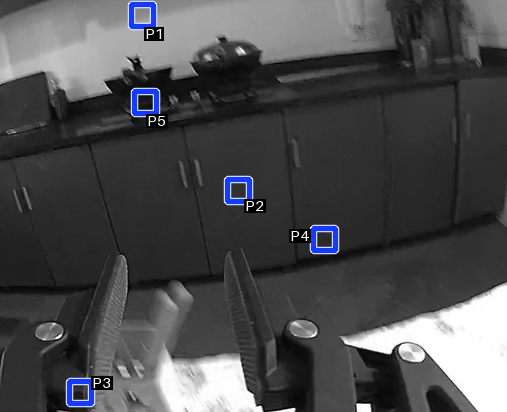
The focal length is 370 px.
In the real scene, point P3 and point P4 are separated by 1.54 metres, point to point.
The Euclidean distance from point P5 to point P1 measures 0.55 metres.
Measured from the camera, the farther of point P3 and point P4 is point P4.
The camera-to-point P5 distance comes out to 1.48 metres.
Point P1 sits 1.62 metres from the camera.
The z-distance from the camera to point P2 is 1.43 metres.
